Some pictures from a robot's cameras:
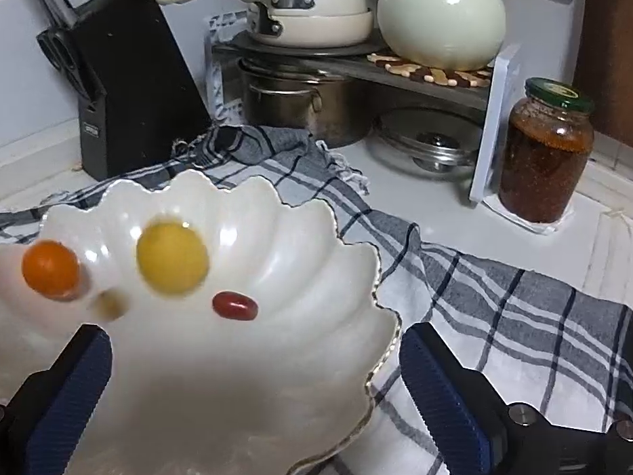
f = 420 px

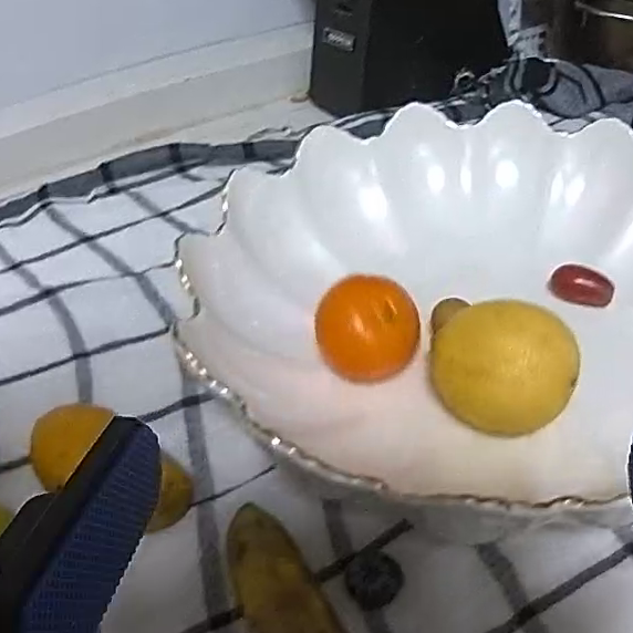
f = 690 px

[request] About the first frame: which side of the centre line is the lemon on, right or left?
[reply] left
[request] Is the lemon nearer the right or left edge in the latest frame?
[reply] right
